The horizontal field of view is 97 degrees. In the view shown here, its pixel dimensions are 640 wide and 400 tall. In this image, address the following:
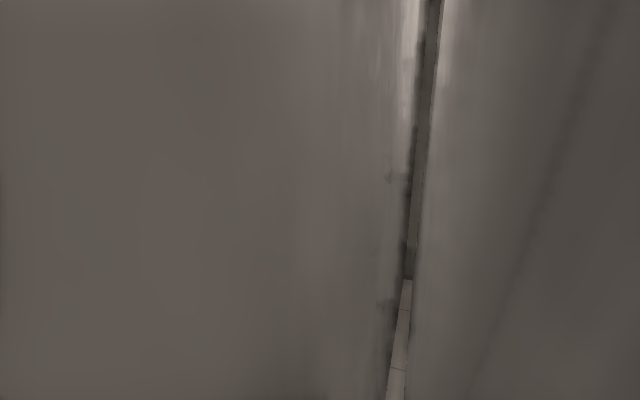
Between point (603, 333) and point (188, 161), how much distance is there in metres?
0.084

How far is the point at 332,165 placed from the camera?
0.198m

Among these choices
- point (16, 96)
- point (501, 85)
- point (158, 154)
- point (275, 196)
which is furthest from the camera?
point (275, 196)

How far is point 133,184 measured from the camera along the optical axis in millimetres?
62

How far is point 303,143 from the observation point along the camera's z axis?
0.482 feet

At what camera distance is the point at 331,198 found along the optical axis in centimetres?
20.3

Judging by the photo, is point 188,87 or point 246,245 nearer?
point 188,87

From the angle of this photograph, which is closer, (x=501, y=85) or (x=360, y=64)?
(x=501, y=85)

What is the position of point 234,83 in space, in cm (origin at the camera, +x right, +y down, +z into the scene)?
(-2.7, -3.7, 9.0)

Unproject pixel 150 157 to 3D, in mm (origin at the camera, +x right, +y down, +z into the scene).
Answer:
(-39, -10, 65)

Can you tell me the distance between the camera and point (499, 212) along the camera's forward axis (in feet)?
0.255

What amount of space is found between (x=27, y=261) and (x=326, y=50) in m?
0.163

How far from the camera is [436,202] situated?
0.347 meters

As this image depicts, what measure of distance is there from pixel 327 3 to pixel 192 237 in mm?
152

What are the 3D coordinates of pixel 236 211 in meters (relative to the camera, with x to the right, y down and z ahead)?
(-0.029, 0.004, 0.098)

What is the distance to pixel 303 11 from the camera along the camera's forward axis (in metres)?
0.133

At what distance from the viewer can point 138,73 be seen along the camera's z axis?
2.38 inches

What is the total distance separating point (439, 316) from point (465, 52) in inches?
7.23

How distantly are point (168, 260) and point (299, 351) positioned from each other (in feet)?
0.414

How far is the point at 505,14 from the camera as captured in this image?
0.304ft

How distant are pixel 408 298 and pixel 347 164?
7.253 feet

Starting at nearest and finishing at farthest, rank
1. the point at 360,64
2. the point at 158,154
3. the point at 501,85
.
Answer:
1. the point at 158,154
2. the point at 501,85
3. the point at 360,64
